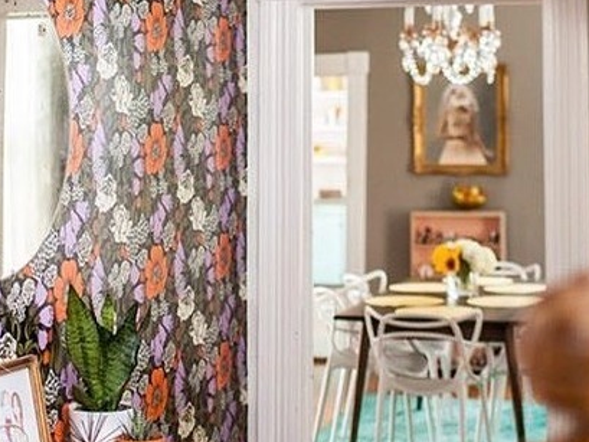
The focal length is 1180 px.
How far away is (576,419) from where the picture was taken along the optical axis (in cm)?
43

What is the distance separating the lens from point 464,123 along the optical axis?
28.4 ft

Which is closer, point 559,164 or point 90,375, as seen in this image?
point 90,375

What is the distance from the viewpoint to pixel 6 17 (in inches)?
103

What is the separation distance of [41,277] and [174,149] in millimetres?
944

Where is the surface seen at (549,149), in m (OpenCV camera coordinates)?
(0.84, -0.24, 3.91)

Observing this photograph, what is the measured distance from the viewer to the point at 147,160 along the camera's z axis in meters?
3.44

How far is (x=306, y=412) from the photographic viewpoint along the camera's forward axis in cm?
410

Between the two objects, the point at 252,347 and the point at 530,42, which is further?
the point at 530,42

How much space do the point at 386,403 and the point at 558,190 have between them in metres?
4.26

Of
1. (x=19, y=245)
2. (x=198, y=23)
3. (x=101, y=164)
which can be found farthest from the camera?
(x=198, y=23)

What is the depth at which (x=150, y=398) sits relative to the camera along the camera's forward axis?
3425 millimetres

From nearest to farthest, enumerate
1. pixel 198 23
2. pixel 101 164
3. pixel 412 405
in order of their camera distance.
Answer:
pixel 101 164 → pixel 198 23 → pixel 412 405

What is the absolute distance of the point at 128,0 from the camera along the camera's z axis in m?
3.31

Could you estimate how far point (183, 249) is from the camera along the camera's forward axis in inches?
145

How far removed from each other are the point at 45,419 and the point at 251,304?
1.51m

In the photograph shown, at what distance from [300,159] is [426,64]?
3671 millimetres

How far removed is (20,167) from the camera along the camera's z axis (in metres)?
2.64

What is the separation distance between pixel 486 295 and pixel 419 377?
126 centimetres

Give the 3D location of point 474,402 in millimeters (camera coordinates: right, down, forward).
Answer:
(1203, 1213, 7873)

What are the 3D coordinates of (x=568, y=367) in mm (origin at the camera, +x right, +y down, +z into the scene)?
(97, 52, 418)

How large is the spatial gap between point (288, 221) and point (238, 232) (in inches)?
7.2

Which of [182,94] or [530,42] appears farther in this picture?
[530,42]
